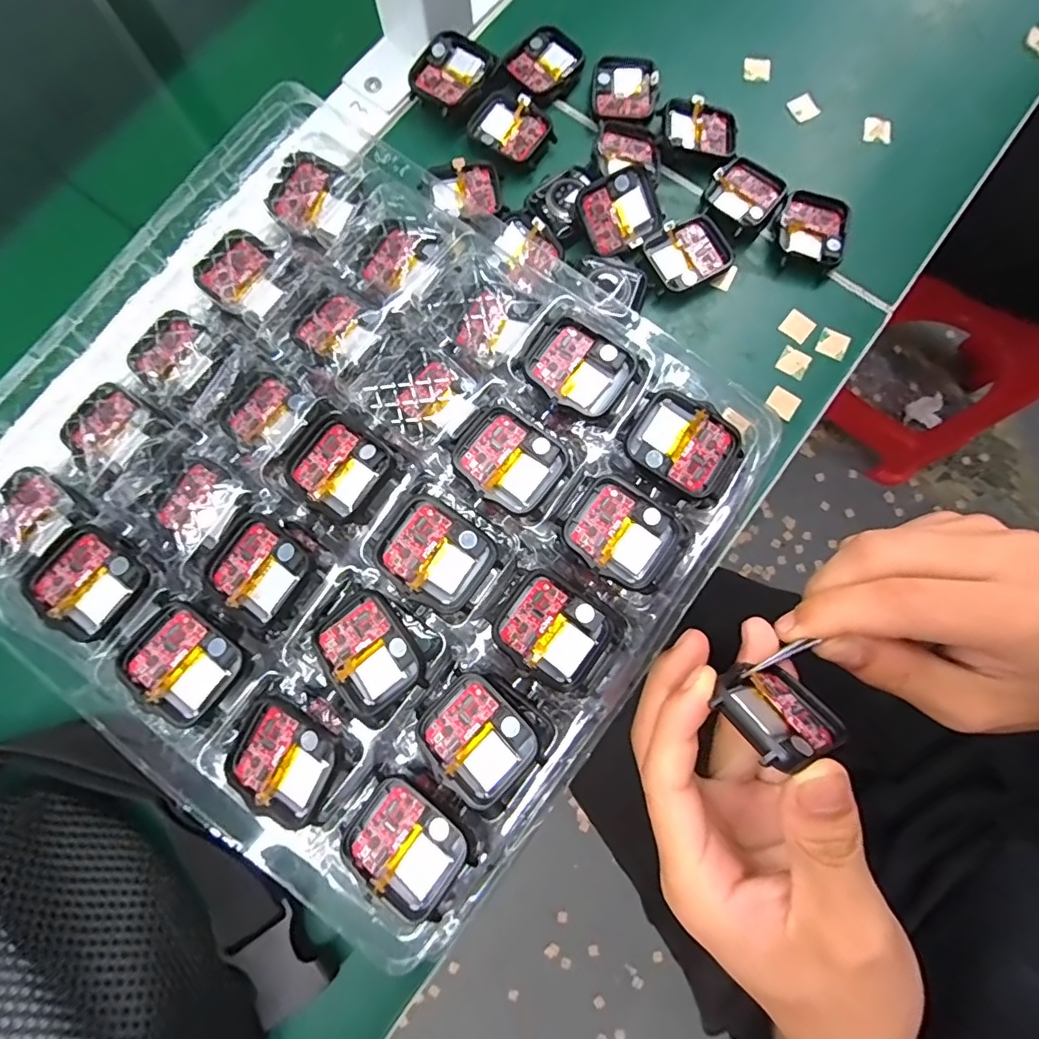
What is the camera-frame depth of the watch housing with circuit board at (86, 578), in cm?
21.8
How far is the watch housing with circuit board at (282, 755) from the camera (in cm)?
20.1
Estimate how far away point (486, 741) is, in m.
0.202
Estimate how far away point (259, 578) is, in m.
0.213
